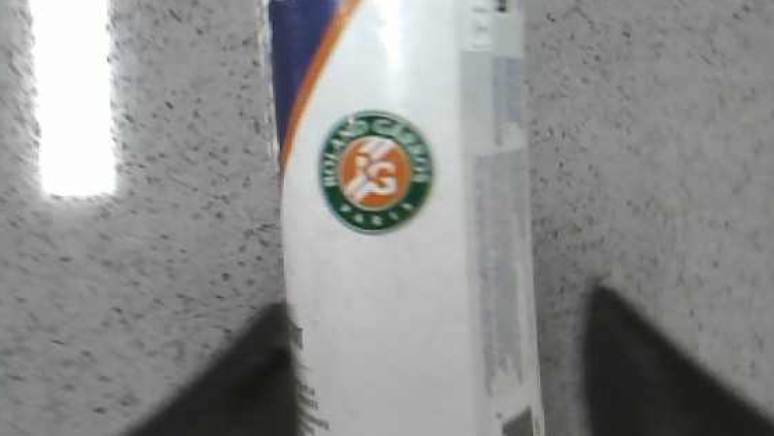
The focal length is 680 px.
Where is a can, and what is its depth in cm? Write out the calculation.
Location: (448, 311)
Endpoints: (281, 180), (527, 169)
Size in the image = √((527 − 281)² + (180 − 169)²) = 246 px
Real size ≈ 4.0 cm
Depth = focal length × real size / size in the image = 680 × 4.0 / 246 = 11.1 cm
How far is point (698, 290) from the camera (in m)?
0.284
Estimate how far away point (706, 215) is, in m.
0.282
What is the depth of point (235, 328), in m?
0.230
